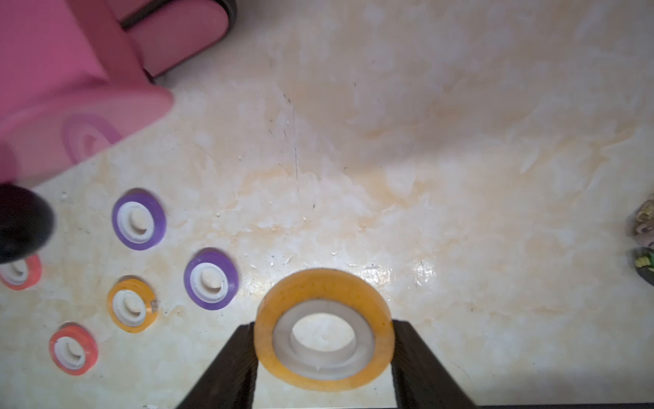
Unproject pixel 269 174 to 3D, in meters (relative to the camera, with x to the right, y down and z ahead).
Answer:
(-0.053, -0.026, 0.228)

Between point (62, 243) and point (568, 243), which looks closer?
point (568, 243)

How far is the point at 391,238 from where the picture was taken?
0.737 ft

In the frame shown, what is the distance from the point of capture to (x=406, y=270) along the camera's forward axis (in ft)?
0.74

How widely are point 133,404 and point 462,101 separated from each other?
459 millimetres

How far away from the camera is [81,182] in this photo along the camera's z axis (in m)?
0.25

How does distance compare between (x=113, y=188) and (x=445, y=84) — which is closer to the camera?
(x=445, y=84)

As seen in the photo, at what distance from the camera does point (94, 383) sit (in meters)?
0.29

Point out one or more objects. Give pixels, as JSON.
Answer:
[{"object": "held yellow-orange tape ring", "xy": [322, 331]}]

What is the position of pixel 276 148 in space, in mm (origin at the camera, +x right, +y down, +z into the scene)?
(-46, -48, 224)

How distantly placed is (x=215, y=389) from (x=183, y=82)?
242 millimetres

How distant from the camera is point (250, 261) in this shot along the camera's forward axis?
0.797 ft

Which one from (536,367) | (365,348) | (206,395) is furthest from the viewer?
(536,367)

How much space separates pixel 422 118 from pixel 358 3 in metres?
0.10

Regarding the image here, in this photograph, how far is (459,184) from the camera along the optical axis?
0.21 meters

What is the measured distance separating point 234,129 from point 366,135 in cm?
12.1

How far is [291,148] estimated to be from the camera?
0.22 m

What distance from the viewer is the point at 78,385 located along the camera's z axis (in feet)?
0.95
